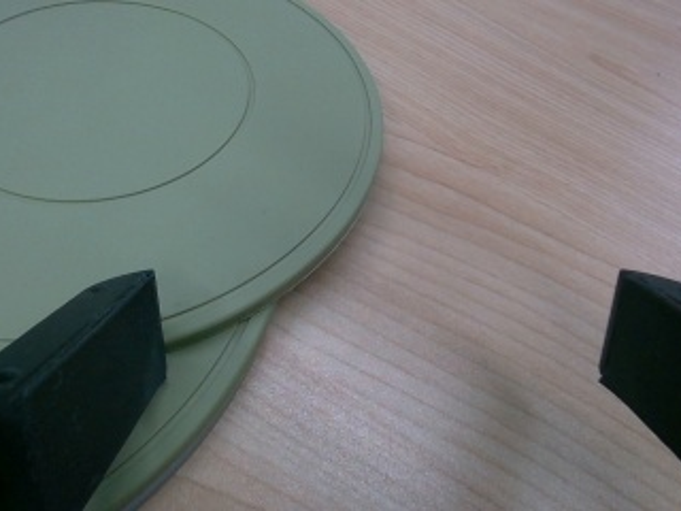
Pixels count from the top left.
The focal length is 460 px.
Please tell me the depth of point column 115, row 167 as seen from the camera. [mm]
Around 104 millimeters.
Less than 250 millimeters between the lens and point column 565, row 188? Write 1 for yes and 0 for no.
1
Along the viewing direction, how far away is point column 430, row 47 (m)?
Around 0.184 meters.
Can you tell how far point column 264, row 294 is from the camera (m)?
Around 0.096 meters.
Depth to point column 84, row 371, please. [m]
Around 0.064 meters.
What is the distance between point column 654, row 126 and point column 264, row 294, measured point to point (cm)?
Around 16.9 centimeters.
